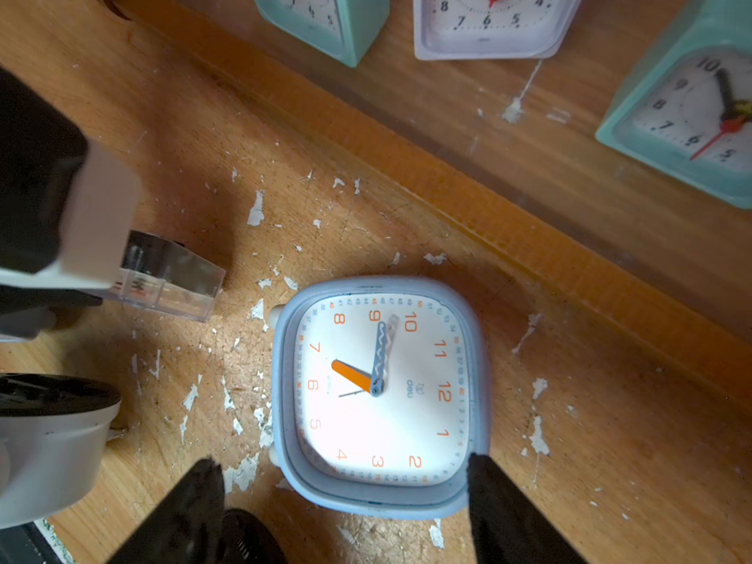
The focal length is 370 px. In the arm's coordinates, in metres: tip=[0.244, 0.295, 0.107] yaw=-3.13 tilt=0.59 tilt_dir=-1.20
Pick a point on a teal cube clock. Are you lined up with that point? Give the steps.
Teal cube clock: pixel (743, 107)
Going straight down, the gripper lands at: (379, 407)
Error right in the picture ≈ 0.114 m
Error up in the picture ≈ 0.099 m
Picture right, in the arm's axes = (cos(yaw), sin(yaw)) = (cos(-3.13), sin(-3.13)) = (-1.000, -0.012)
Picture up, in the arm's axes = (-sin(yaw), cos(yaw)) = (0.012, -1.000)
Move = error right * picture right + error up * picture up = 0.114 * (-1.000, -0.012) + 0.099 * (0.012, -1.000) = (-0.113, -0.100) m
New position = tip + move = (0.244, 0.295) + (-0.113, -0.100) = (0.131, 0.195) m
Length of the move = sqrt((-0.113)^2 + (-0.100)^2) = 0.151 m
Lined up (within 0.02 m)? 0.151 >= 0.02, so no
